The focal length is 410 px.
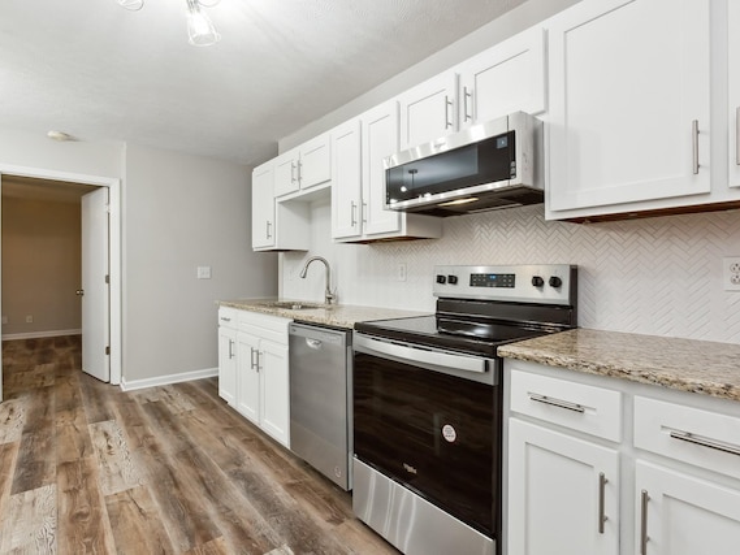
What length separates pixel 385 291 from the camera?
277 centimetres

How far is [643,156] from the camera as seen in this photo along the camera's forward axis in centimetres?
129

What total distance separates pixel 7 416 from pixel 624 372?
14.0 feet

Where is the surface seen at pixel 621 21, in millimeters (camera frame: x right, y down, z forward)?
(832, -848, 1326)

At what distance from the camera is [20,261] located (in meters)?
7.04

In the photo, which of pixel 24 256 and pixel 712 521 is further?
pixel 24 256

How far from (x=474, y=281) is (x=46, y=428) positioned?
10.6 feet

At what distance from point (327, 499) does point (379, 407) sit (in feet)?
2.27

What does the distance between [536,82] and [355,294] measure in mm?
1878

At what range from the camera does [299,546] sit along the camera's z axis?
1730 mm

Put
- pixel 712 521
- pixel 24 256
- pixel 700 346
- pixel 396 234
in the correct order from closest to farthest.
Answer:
1. pixel 712 521
2. pixel 700 346
3. pixel 396 234
4. pixel 24 256

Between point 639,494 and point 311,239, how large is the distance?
115 inches

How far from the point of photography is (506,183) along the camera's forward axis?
1.52m

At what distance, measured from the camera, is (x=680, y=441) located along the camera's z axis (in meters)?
0.96

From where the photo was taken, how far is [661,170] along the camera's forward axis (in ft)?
4.10

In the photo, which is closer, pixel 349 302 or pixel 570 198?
pixel 570 198

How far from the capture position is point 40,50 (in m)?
2.39

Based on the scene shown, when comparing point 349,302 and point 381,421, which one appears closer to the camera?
point 381,421

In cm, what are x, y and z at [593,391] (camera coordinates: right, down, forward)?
(62, 32, 111)

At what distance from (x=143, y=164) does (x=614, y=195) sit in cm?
423

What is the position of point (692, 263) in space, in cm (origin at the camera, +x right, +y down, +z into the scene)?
(116, -5, 143)

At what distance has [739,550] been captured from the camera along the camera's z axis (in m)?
0.88

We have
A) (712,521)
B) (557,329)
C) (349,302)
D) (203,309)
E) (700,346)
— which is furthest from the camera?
(203,309)
